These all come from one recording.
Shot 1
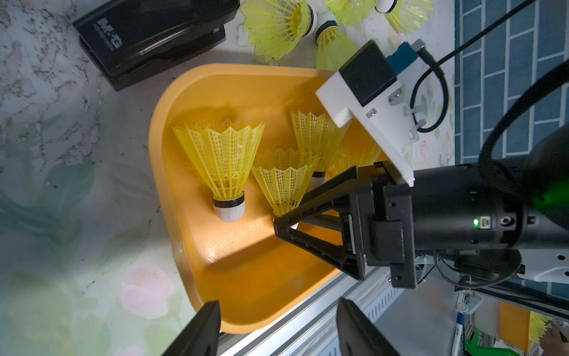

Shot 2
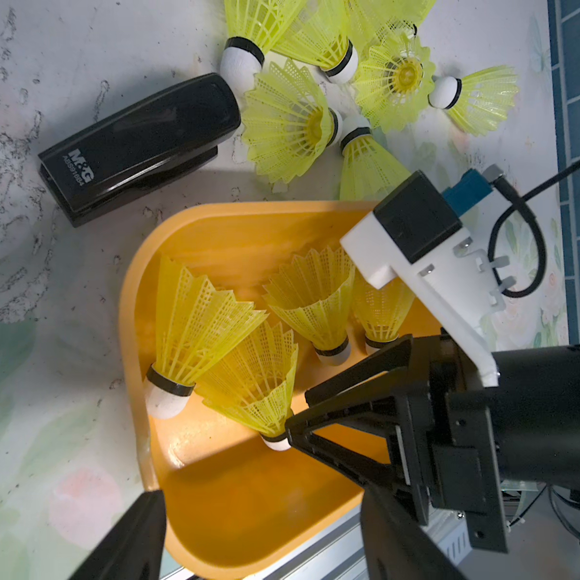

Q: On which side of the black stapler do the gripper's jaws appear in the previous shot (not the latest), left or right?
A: Right.
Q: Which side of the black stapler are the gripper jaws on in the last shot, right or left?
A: Right.
